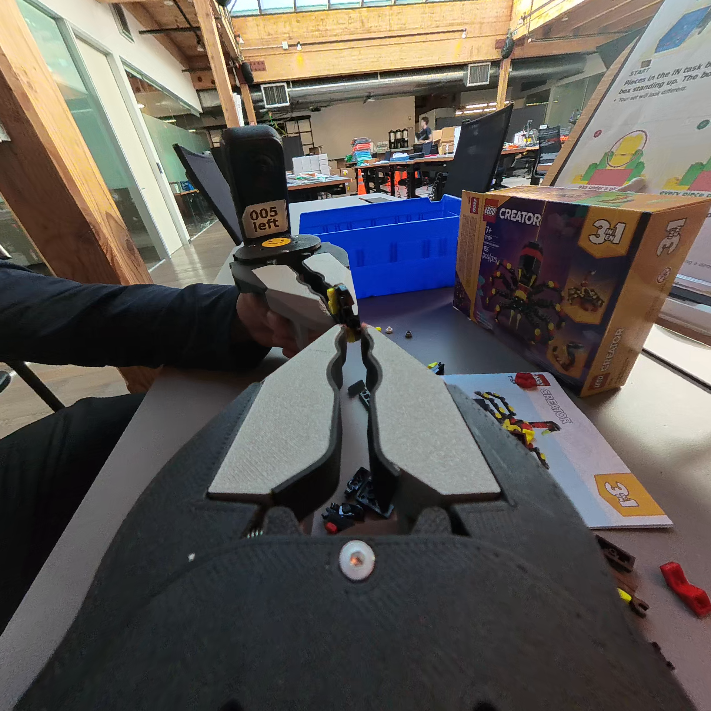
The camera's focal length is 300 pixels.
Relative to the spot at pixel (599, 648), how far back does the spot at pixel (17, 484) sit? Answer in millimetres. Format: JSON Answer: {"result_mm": 282}
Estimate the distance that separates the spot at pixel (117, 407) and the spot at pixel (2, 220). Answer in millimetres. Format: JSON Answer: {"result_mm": 3709}
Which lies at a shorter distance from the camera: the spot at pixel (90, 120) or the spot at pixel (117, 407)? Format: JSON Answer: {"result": "spot at pixel (117, 407)"}
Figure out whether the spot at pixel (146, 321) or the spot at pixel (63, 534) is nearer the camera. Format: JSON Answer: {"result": "spot at pixel (63, 534)"}
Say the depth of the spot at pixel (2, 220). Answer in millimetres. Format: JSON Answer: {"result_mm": 2591}
